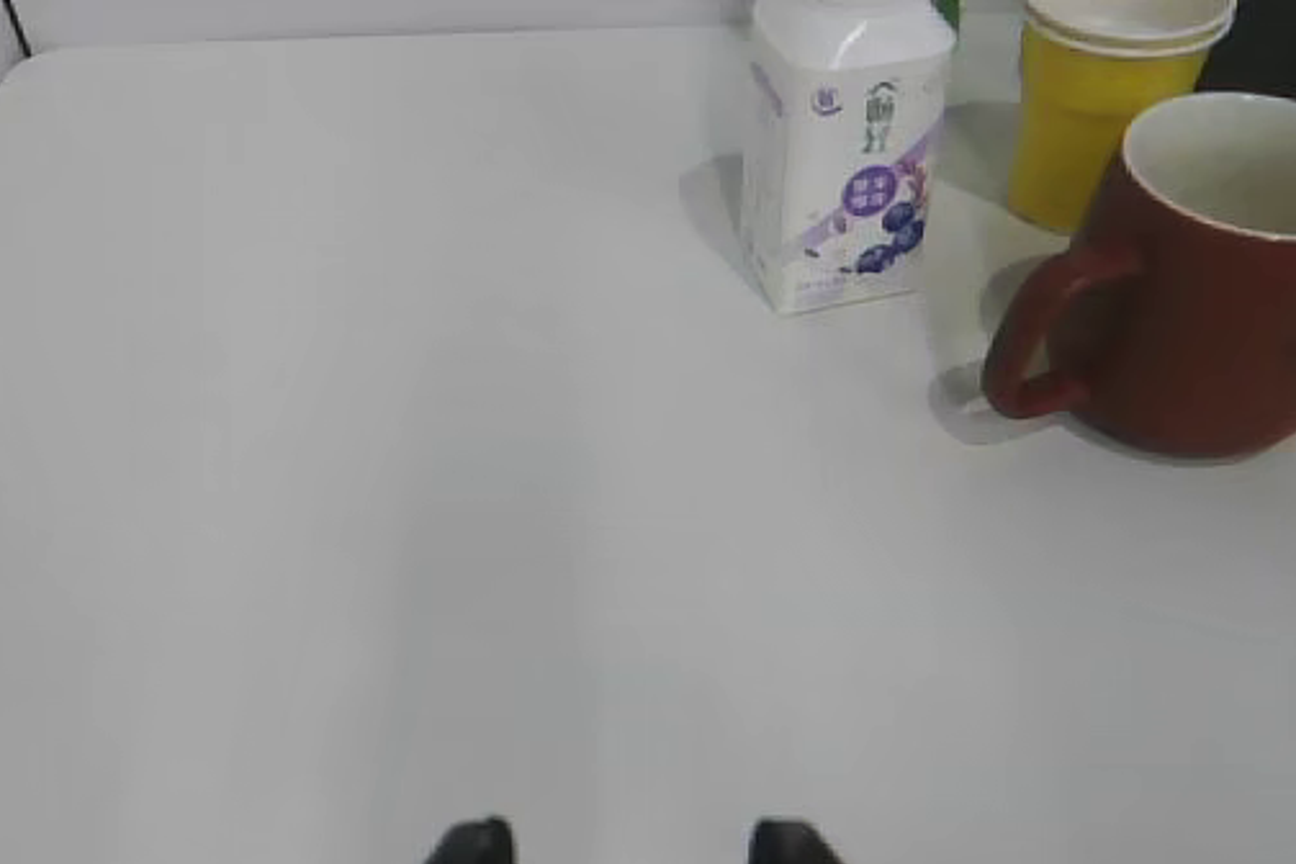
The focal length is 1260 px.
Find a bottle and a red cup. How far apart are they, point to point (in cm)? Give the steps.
Bottle: at (849, 75), depth ≈ 39.3 cm
Red cup: at (1204, 309), depth ≈ 35.9 cm
Gap across the image ≈ 12.2 cm
Depth gap = 39.3 - 35.9 = 3.4 cm
Total distance = √(gap across the image² + depth gap²) = √(12.2² + 3.4²) = 12.7 cm
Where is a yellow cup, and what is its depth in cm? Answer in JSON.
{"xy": [1096, 83], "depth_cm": 43.1}
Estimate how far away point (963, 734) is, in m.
0.335
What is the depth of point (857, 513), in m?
0.389
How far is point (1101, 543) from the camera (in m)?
0.377
